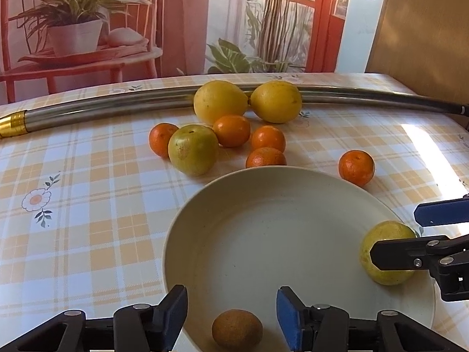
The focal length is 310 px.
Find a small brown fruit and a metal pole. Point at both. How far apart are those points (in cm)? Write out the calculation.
Small brown fruit: pixel (237, 330), depth ≈ 16.2 cm
Metal pole: pixel (103, 112), depth ≈ 34.7 cm
Offset in the image plane ≈ 24.9 cm
Depth offset = 34.7 − 16.2 = 18.5 cm
Total distance = √(offset in the image plane² + depth offset²) = √(24.9² + 18.5²) = 31.0 cm
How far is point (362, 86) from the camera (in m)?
0.530
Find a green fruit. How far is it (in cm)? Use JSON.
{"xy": [193, 149], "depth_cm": 26.2}
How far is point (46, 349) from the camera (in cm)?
7.4
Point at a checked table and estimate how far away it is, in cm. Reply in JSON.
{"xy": [28, 237], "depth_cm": 22.1}
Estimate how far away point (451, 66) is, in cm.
53.7
